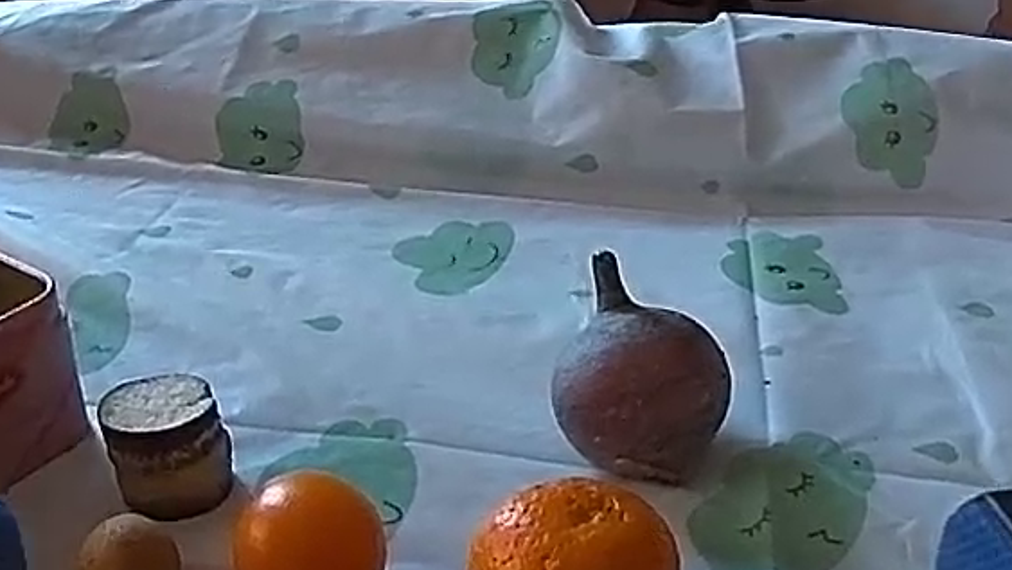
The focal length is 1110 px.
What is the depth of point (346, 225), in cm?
44.8
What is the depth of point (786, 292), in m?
0.391
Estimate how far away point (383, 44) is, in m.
0.521
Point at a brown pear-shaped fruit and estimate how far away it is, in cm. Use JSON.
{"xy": [640, 380], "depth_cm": 28.0}
